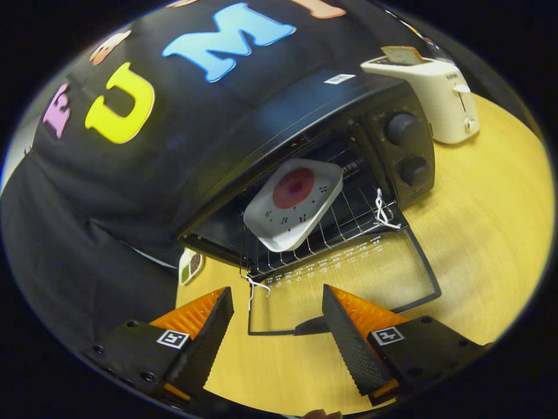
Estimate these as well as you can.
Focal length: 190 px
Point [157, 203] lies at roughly 594 mm from the camera.
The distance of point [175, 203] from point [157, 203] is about 78 mm.
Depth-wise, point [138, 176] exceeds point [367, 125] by 391 mm.
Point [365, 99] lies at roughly 97 mm from the camera.
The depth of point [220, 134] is 491 mm.
